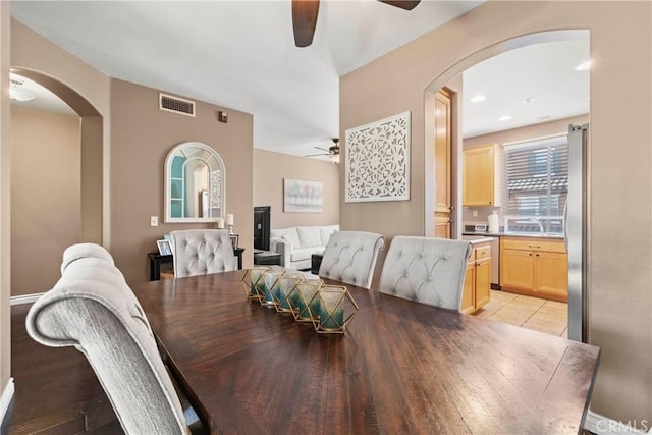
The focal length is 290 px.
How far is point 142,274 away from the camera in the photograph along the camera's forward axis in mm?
3436

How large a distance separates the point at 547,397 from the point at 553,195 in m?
5.07

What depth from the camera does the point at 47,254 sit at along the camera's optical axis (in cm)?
397

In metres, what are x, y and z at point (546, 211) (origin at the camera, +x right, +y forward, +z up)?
(3.54, 4.70, 0.10)

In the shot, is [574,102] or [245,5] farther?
[574,102]

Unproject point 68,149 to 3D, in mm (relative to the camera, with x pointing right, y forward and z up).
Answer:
(-3630, 4137, 963)

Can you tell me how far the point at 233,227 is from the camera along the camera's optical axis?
420cm

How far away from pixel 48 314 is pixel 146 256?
3.48 metres

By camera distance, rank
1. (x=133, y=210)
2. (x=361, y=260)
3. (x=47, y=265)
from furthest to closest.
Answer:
(x=47, y=265), (x=133, y=210), (x=361, y=260)

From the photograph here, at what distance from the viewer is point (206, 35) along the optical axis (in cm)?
246

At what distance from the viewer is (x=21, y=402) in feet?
5.58

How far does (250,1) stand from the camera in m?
2.05

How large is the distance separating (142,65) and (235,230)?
2216mm

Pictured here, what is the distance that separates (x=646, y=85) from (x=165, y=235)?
417cm

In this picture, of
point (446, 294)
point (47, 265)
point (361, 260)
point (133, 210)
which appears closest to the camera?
point (446, 294)

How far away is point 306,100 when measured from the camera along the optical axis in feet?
12.4

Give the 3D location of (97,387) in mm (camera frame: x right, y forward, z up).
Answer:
(-920, 1179, -684)

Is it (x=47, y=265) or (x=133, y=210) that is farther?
(x=47, y=265)

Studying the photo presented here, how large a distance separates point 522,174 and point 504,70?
2654mm

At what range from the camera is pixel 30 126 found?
388 cm

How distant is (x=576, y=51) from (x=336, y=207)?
19.1ft

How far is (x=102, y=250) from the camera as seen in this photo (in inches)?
40.4
